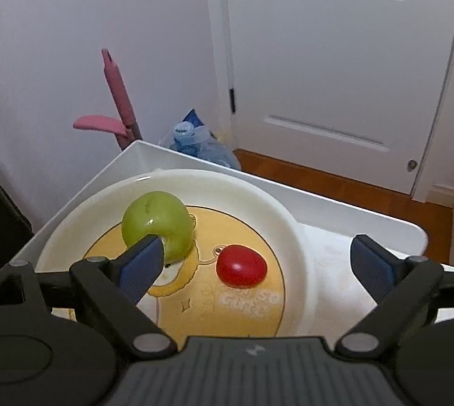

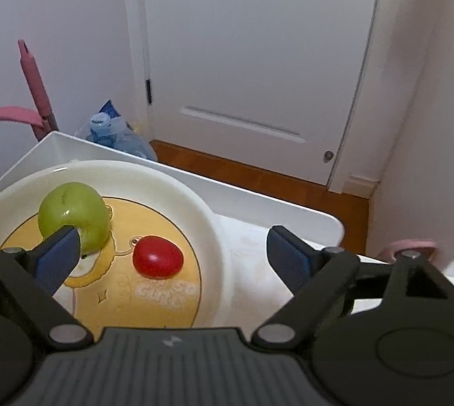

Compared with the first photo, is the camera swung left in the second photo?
No.

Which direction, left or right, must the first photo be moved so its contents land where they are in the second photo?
Left.

